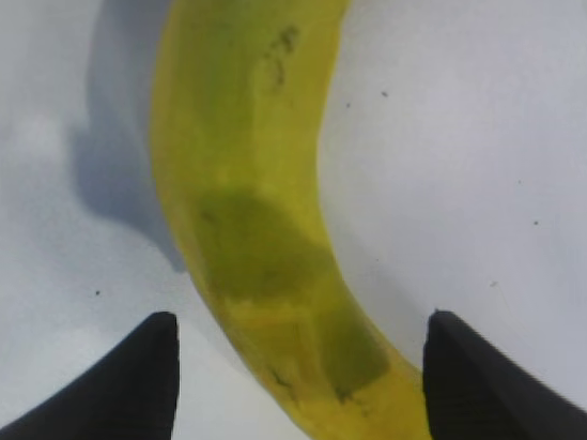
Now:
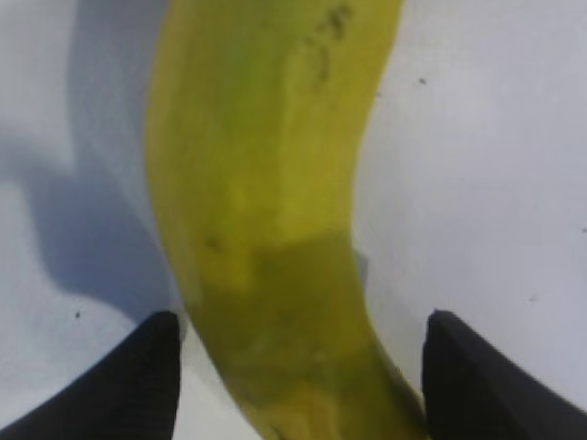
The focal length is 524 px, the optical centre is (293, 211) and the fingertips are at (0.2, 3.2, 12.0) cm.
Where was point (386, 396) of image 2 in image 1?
[360, 338]
